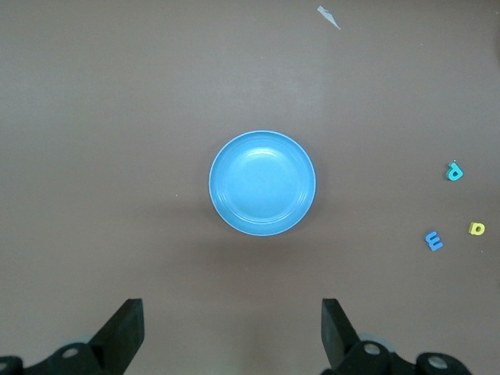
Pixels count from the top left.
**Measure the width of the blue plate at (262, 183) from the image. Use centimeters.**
about 19.8 cm

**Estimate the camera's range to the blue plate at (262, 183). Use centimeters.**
about 57.7 cm

